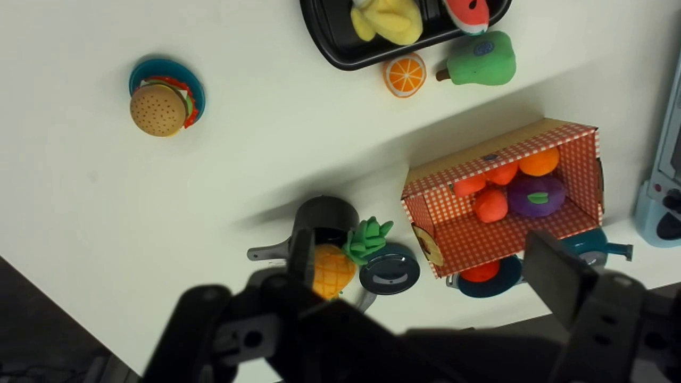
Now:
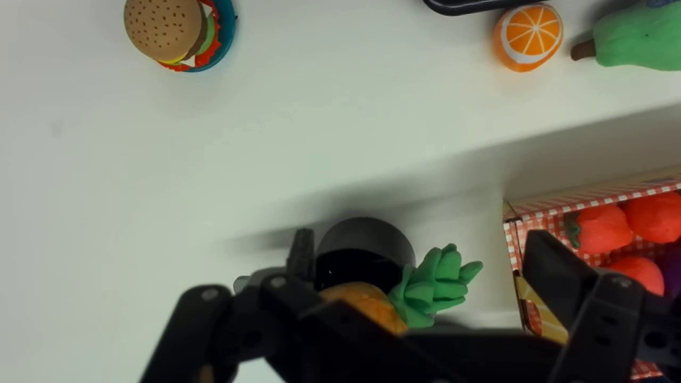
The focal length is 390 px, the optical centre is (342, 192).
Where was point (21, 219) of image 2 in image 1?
[85, 236]
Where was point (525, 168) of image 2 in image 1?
[420, 147]
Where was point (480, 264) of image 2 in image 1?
[391, 222]
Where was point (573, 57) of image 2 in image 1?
[438, 79]
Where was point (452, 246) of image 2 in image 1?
[373, 218]
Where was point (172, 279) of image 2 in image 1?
[202, 251]
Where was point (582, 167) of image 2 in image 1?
[456, 140]
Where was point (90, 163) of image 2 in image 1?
[124, 194]
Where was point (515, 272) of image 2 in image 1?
[412, 223]
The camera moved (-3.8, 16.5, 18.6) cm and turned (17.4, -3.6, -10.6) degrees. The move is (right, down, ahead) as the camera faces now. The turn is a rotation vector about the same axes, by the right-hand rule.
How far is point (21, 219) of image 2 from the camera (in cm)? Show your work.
Same point in image 1: (85, 236)
Lens distortion: small
With the camera's turn undone = (85, 236) rotated by (-17.4, 3.6, 10.6) degrees = (89, 310)
Parallax in y = 310 − 219 = 91 px
Pixels from centre = 310 − 192 = 118 px
Depth = (focal length × move down − pixels from centre × move ahead) / parallax = (390 × 16.5 − 118 × 18.6) / 91 = (6435 − 2194.8) / 91 = 4240.2 / 91 = 46.6 cm
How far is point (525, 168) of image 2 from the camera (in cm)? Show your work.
Same point in image 1: (420, 147)
Lens distortion: small
With the camera's turn undone = (420, 147) rotated by (-17.4, 3.6, 10.6) degrees = (443, 284)
Parallax in y = 284 − 168 = 116 px
Pixels from centre = 284 − 192 = 92 px
Depth = (focal length × move down − pixels from centre × move ahead) / parallax = (390 × 16.5 − 92 × 18.6) / 116 = (6435 − 1711.2) / 116 = 4723.8 / 116 = 40.7 cm
